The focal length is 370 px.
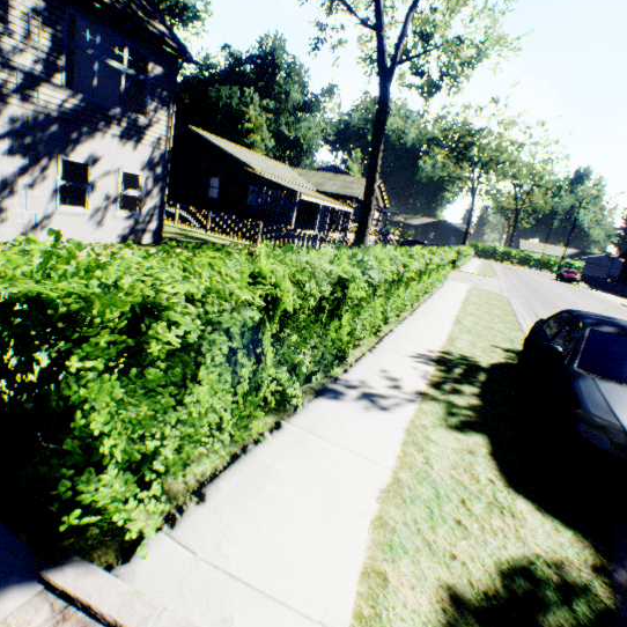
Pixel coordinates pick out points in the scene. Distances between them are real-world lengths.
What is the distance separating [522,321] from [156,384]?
44.3 feet

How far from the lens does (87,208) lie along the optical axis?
11.8 meters

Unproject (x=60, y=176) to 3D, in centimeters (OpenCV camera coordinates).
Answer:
(-743, -405, 1074)

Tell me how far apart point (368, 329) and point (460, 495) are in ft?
11.3

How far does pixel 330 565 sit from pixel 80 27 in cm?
2035

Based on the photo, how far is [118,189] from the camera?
1250cm

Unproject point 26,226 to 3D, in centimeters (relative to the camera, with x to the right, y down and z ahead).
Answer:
(-811, -248, 1036)

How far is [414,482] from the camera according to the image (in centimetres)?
350

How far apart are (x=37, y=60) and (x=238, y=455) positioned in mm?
11895

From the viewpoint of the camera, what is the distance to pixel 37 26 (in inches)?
363

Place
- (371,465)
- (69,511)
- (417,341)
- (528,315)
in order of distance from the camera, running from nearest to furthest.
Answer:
(69,511), (371,465), (417,341), (528,315)

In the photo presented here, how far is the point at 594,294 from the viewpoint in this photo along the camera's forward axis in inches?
1378

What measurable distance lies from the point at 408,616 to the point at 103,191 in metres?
13.6

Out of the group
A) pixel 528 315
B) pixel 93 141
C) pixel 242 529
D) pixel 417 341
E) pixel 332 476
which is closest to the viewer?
pixel 242 529

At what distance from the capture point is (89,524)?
7.33ft

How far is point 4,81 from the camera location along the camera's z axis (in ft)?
29.4

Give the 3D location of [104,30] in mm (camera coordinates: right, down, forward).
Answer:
(-6160, -8364, 10644)

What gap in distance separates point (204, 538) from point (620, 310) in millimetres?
30508

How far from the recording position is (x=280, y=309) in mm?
3580

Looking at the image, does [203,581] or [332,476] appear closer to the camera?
[203,581]

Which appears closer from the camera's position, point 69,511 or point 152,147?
point 69,511

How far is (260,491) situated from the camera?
9.96 ft

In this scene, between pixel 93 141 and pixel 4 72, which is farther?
pixel 93 141
